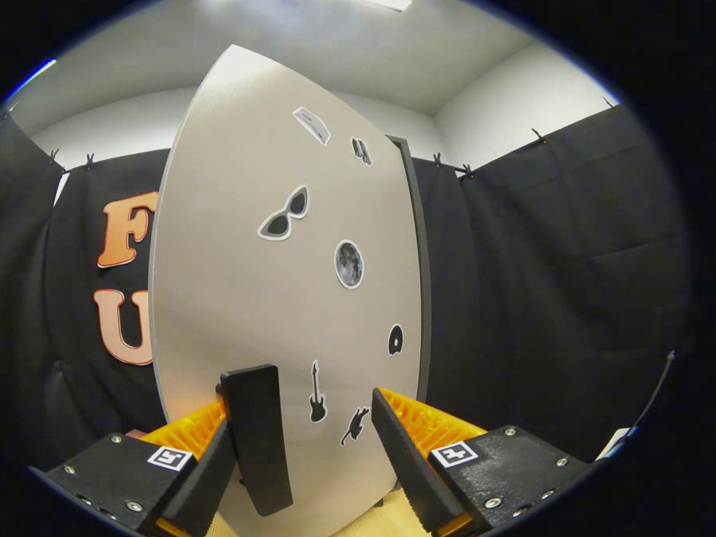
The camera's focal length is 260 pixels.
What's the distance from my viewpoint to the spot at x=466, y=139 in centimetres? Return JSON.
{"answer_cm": 152.0}
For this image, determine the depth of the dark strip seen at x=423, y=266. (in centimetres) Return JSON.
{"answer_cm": 36.5}
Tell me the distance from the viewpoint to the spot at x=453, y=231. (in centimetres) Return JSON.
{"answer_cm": 104.5}
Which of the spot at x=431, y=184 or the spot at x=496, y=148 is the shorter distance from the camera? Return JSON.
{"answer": "spot at x=431, y=184"}
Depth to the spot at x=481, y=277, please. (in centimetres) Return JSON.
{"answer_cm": 103.0}
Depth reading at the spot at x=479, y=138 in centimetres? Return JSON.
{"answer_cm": 141.1}
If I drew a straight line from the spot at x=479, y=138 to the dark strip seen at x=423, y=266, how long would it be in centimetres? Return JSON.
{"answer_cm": 163.1}
